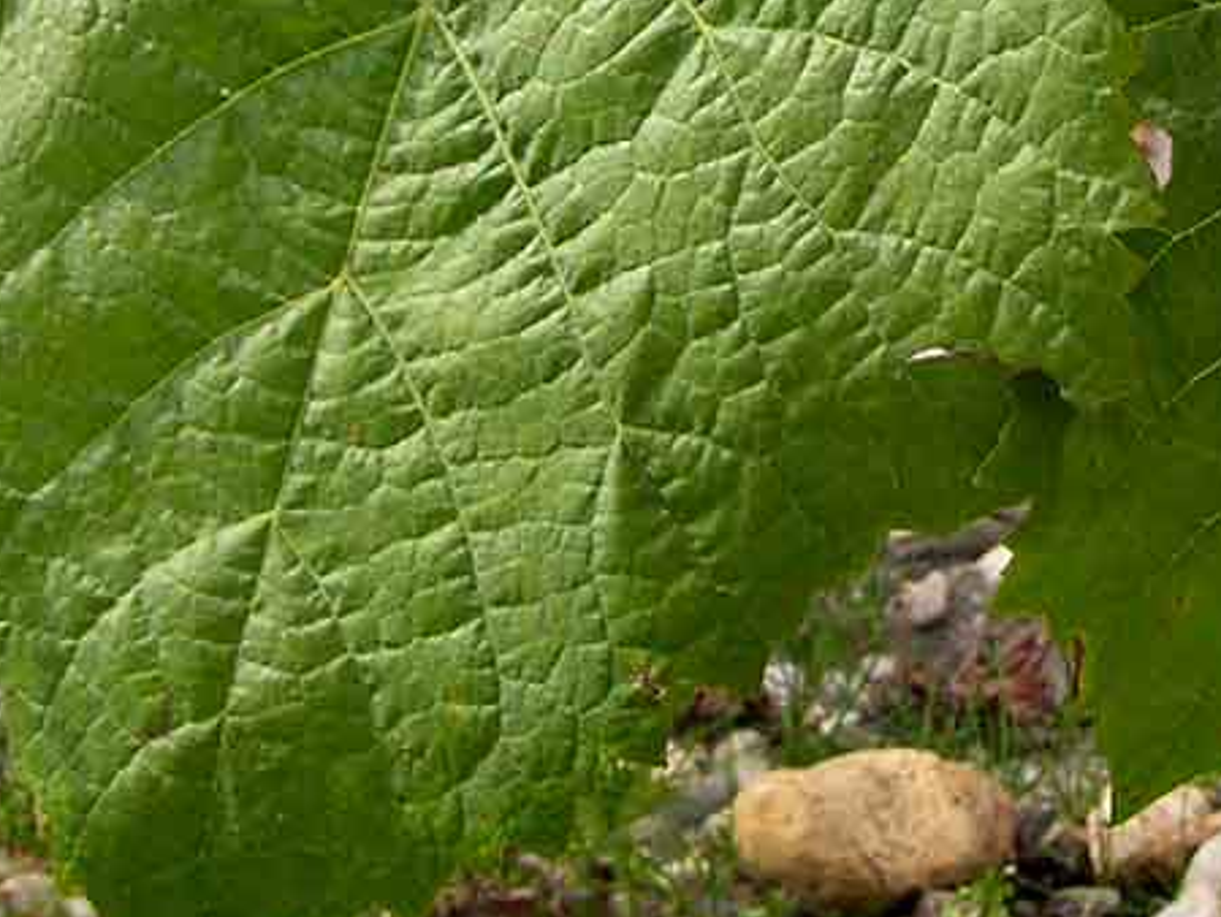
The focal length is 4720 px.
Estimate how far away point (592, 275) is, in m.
0.503
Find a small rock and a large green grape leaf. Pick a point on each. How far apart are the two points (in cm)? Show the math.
Small rock: pixel (872, 828), depth: about 106.7 cm
Large green grape leaf: pixel (451, 80), depth: about 51.8 cm
Offset across the image: about 17.5 cm
Depth offset = 106.7 - 51.8 = 54.9 cm
Distance = sqrt(offset across the image^2 + depth offset^2) = sqrt(17.5^2 + 54.9^2) = 57.6 cm
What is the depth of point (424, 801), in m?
0.499
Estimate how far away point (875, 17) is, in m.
0.500
